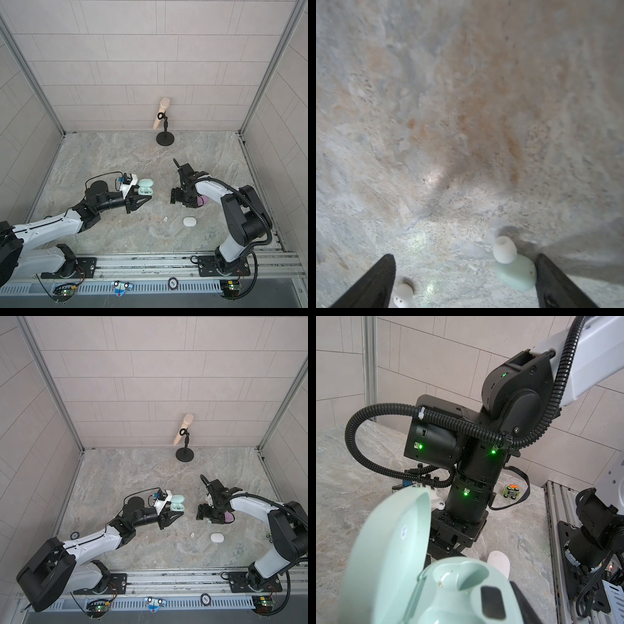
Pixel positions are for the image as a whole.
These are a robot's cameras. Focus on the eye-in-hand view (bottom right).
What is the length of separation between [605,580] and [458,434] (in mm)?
429

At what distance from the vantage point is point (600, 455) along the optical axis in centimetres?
62.2

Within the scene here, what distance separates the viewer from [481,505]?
0.249m

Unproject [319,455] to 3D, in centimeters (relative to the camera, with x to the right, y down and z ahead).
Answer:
(-38.5, -3.3, 47.3)

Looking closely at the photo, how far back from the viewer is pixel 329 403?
0.607m

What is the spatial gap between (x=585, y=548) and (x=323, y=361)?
2.631 feet

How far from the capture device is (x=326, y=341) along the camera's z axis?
21.42 inches

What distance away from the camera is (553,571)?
379 millimetres

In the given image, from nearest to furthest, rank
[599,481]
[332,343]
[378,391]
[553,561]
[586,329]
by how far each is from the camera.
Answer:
[586,329] → [599,481] → [553,561] → [332,343] → [378,391]

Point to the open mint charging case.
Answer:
[436,582]

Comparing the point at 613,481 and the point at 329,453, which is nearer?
the point at 613,481

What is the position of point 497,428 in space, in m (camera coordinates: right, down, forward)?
(0.028, -0.039, 0.199)

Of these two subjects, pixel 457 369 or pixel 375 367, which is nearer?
pixel 457 369

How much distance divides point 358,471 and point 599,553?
0.553 meters

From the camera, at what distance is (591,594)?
336mm

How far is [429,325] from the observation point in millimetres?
606

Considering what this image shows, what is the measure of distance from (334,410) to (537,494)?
2.332 feet

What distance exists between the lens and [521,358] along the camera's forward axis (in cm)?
21.5
